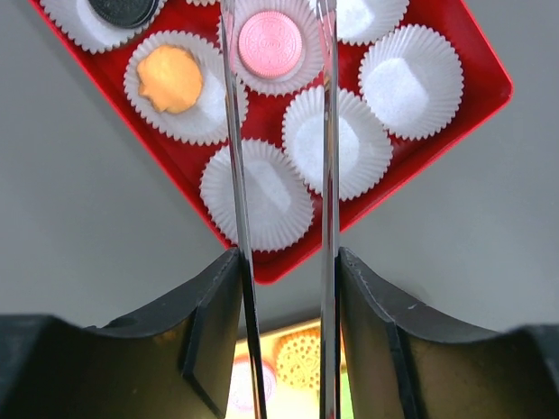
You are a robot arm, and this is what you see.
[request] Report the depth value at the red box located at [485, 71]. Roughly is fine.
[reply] Estimated at 22 cm.
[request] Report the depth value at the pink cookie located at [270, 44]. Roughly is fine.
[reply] Estimated at 25 cm.
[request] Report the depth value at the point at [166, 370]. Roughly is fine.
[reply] Estimated at 6 cm.
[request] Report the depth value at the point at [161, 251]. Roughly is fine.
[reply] Estimated at 26 cm.
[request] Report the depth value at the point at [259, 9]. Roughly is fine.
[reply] Estimated at 24 cm.
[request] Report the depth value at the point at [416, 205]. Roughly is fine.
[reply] Estimated at 27 cm.
